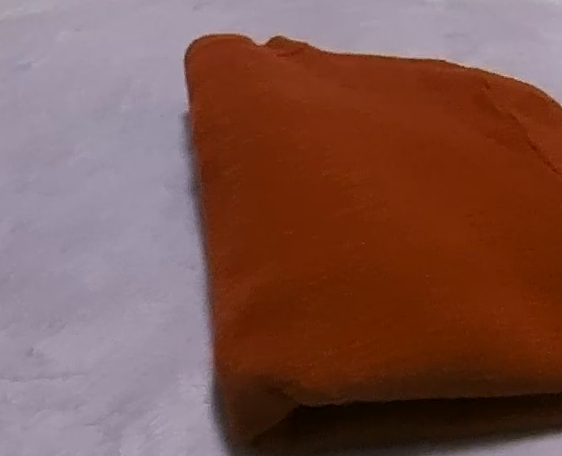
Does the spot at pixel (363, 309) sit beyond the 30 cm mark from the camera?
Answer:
no
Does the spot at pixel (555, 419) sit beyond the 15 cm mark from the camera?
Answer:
yes
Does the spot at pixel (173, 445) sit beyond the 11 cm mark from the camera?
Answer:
yes
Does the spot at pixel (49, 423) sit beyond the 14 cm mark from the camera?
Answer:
yes
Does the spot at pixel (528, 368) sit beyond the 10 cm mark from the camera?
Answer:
yes
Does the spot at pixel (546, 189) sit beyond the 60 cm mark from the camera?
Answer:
no
